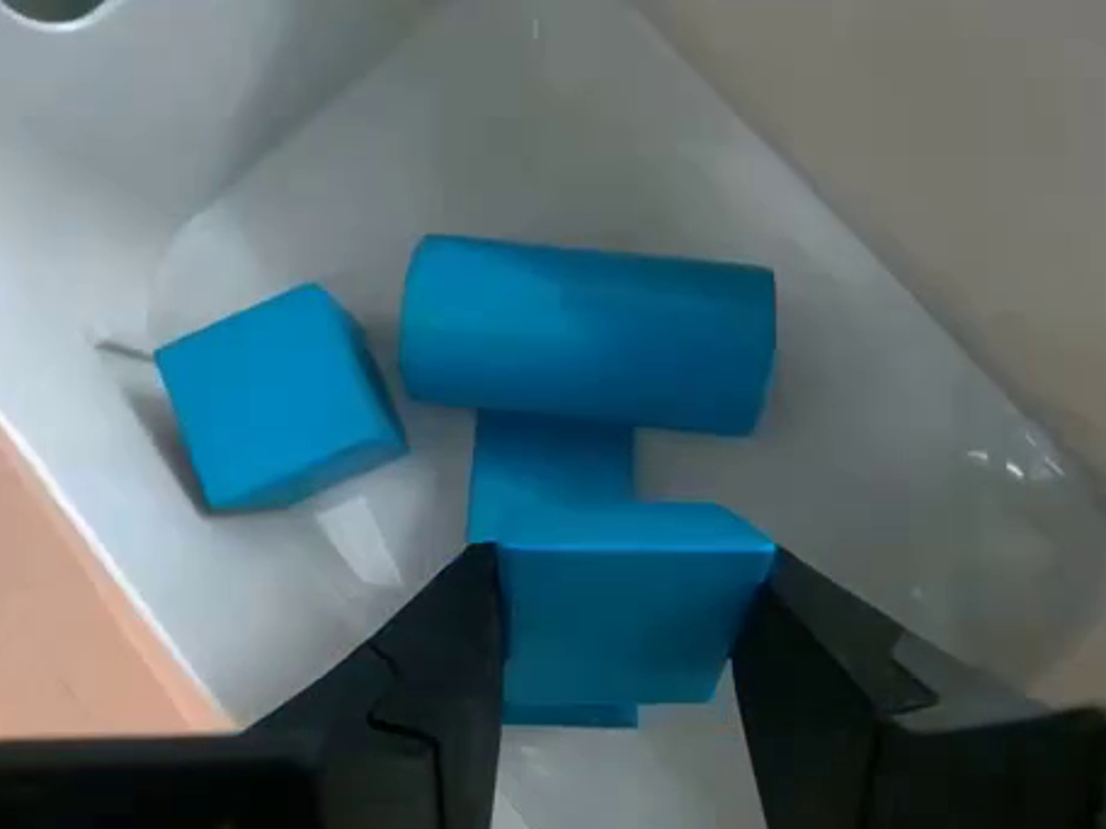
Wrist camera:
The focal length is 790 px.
1. need width of the blue block near (609, 338)
(in centimeters) Digits only.
2.8
2. Quick question, how long is the blue block near (609, 338)? (in centimeters) Digits only.
6.2
3. I want to know how far the blue block near (609, 338) is from the cube near (631, 578). (in centimeters) Digits only.
4.9
4. Depth reading at the blue block near (609, 338)? (in centimeters) Digits only.
12.9
